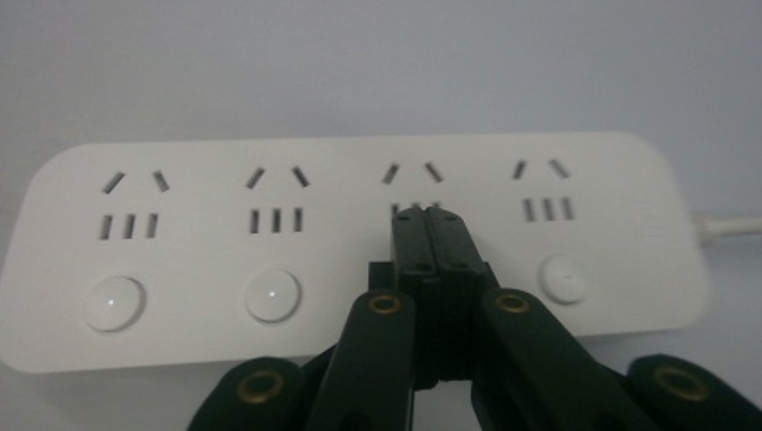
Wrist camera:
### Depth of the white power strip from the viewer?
4.3 in

